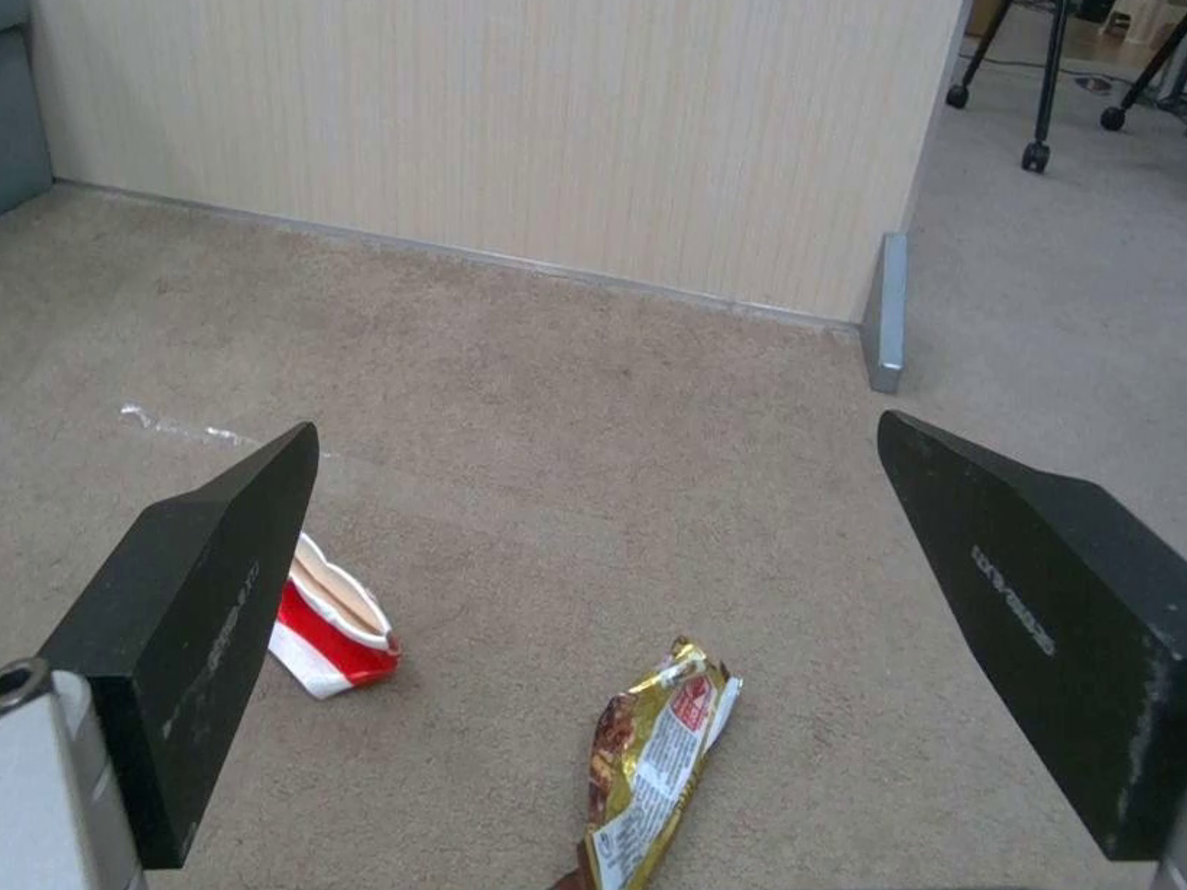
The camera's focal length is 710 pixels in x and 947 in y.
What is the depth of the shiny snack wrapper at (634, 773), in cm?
46.7
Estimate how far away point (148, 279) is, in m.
0.931
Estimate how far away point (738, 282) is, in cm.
101.3
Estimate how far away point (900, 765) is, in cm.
52.0
